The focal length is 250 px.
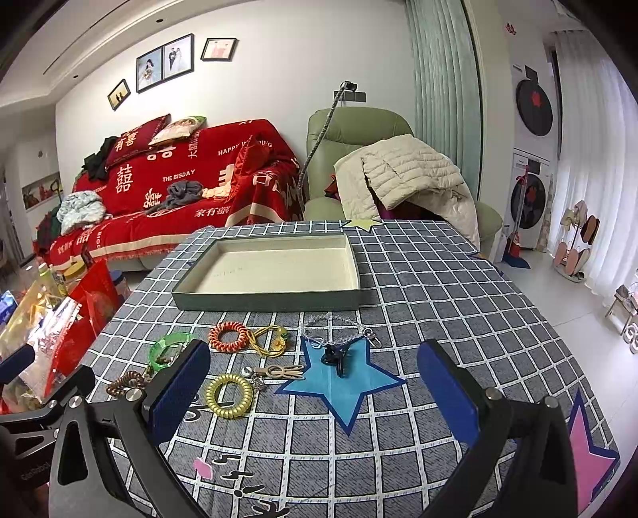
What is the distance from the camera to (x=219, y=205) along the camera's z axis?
49.86 inches

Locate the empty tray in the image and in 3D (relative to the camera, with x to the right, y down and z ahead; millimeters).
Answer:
(271, 299), at (-56, 38, 338)

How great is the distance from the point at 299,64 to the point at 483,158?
5.070 feet

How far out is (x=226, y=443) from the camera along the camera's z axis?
18.0 centimetres

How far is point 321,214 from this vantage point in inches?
36.76

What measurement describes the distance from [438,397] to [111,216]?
247.7cm

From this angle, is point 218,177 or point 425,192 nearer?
point 425,192

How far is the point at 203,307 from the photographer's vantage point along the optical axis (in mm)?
353

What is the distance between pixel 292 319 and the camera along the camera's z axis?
1.108 ft

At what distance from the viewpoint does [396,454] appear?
16.4 centimetres

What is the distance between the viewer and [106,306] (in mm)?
518

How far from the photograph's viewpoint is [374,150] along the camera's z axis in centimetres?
90.8

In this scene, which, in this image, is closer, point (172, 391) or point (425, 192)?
point (172, 391)

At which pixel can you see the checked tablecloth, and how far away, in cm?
(439, 303), 34.2 cm

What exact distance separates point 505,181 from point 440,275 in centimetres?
137.6

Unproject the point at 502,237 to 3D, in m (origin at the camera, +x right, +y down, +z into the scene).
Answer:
(1.442, -0.265, 1.433)

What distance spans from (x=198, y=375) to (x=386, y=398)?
20.2 centimetres

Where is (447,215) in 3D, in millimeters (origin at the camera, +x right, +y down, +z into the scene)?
(517, -216, 819)

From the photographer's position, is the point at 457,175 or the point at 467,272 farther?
the point at 457,175
